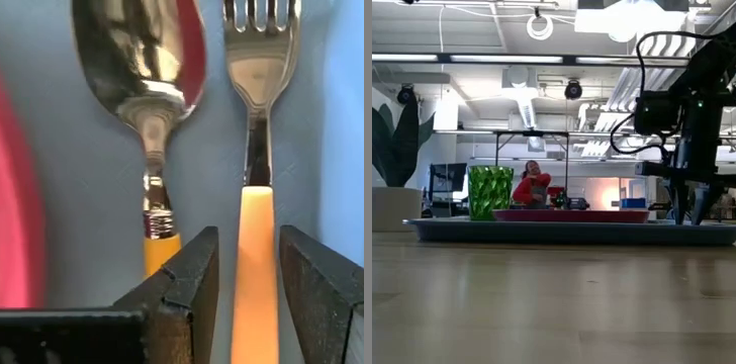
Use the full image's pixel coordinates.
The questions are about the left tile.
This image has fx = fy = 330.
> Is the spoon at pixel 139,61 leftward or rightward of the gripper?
Left.
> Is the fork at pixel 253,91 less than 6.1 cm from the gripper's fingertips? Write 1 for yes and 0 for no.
1
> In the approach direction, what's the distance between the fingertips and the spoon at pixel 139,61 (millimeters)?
12 mm.
